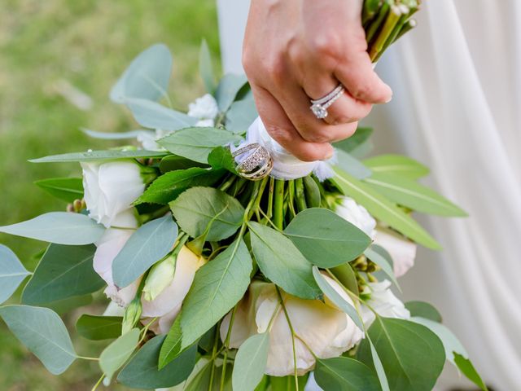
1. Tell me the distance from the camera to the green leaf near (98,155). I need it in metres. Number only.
0.503
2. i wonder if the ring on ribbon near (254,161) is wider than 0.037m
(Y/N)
N
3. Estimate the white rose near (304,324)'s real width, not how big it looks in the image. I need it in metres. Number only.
0.076
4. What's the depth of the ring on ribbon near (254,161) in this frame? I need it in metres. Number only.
0.503
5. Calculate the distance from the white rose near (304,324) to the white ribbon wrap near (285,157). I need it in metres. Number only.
0.091
